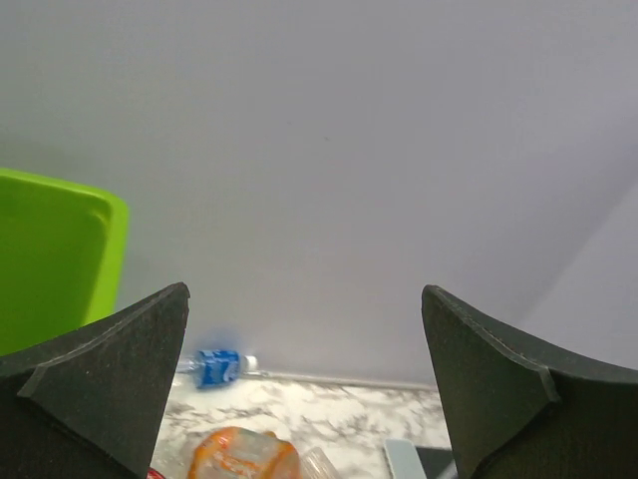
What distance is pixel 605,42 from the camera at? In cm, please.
I'd estimate 58.5 centimeters.
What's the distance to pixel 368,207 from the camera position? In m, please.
0.655 meters, roughly.
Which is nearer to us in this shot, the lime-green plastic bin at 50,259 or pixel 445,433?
The nearer one is the lime-green plastic bin at 50,259.
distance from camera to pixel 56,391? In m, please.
0.075 meters from the camera.
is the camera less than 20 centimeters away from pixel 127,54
no
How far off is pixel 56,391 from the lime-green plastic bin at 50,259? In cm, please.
46.3 centimeters or so.
